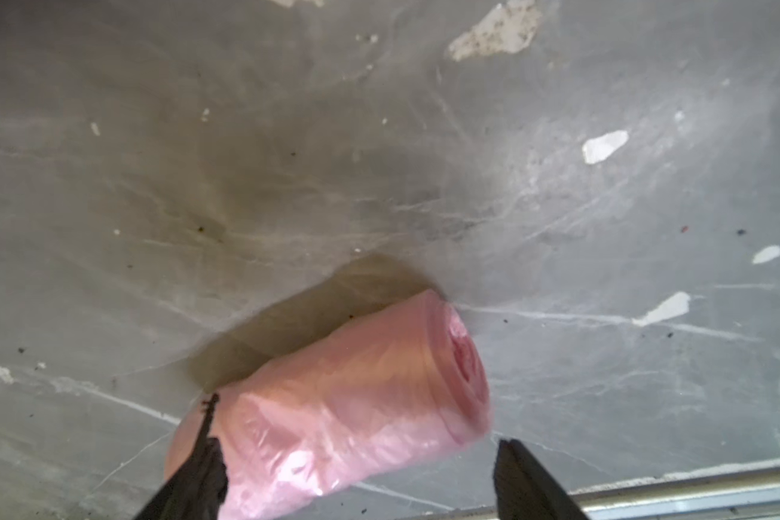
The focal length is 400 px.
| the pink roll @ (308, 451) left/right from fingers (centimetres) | left 1.3 |
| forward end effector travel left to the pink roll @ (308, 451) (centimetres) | 1.1 |
